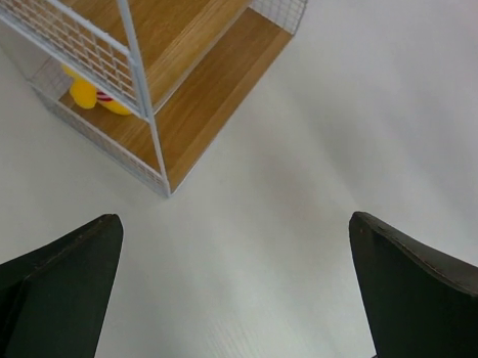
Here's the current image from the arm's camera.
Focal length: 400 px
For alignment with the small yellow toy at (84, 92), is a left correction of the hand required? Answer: Yep
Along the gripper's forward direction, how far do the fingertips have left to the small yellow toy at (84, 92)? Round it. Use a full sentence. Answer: The remaining forward travel before the fingers are even with the small yellow toy at (84, 92) is 26 cm.
